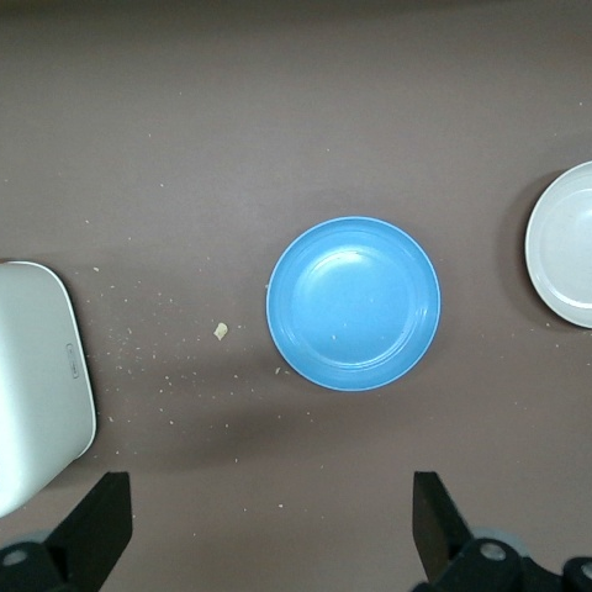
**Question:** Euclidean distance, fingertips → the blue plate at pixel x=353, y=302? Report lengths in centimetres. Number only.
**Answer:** 40.1

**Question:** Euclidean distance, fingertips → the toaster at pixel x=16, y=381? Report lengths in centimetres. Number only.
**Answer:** 33.5

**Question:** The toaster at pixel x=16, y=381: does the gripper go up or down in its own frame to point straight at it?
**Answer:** down

